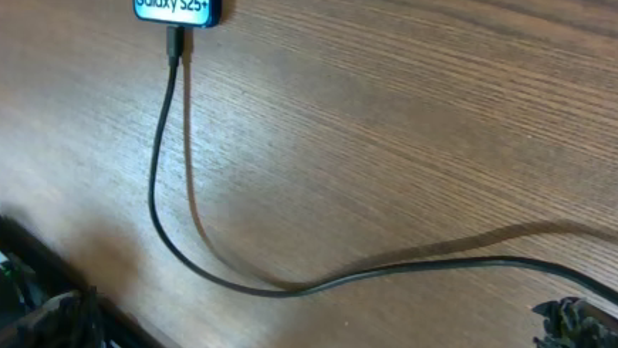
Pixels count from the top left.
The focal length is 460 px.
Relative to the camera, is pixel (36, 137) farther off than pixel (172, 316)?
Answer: Yep
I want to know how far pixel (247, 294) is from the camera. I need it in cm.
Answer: 32.2
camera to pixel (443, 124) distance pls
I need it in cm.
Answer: 21.2
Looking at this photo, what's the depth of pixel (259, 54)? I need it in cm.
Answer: 26.3
